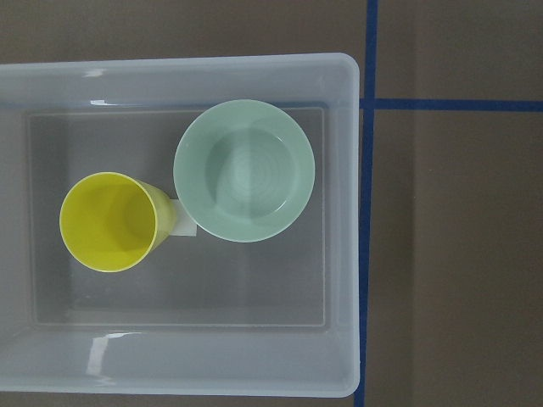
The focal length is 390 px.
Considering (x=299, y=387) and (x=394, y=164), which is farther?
(x=394, y=164)

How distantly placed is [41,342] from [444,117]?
1.422 feet

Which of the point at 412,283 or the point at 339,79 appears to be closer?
the point at 339,79

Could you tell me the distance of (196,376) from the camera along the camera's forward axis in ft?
1.008

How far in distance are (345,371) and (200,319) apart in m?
0.152

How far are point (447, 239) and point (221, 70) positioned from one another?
0.254 m

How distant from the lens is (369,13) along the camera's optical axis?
1.202ft

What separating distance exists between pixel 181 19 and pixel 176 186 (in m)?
0.167

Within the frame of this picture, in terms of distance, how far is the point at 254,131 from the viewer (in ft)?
1.215

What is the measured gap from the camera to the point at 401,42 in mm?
366

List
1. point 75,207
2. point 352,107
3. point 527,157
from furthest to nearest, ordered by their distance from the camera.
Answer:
1. point 527,157
2. point 75,207
3. point 352,107

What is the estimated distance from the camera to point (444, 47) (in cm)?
36.4

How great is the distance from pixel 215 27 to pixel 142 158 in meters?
0.143

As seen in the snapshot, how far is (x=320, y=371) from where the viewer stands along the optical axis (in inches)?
12.27

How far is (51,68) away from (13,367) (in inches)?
9.53

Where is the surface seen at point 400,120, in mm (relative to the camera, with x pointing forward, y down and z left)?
(369, -79, -120)

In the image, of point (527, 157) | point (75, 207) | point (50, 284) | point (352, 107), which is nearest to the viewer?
point (352, 107)

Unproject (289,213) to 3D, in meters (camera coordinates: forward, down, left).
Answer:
(0.350, 0.007, -0.016)

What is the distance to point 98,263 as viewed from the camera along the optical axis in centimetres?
31.5

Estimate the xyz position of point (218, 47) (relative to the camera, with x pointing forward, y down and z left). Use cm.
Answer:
(37.5, -15.1, 5.1)

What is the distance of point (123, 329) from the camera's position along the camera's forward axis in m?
0.388

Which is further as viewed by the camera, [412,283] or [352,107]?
[412,283]

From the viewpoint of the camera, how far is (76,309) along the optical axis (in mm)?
389
